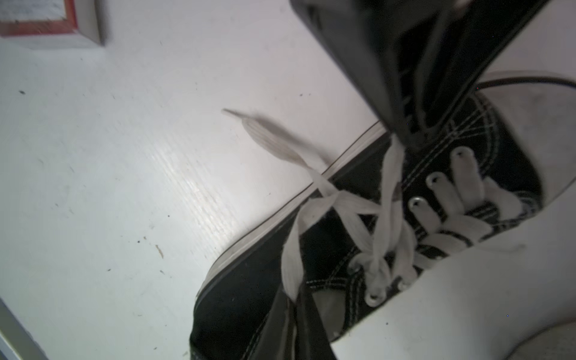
Of the spot at (55, 97) and the spot at (483, 285), the one sitting further away is the spot at (483, 285).
The distance from the camera to the spot at (60, 100) is 0.129 metres.
The distance of the spot at (295, 133) from the spot at (165, 162) is about 0.089 metres.
The spot at (295, 133) sits 0.133 metres from the camera.
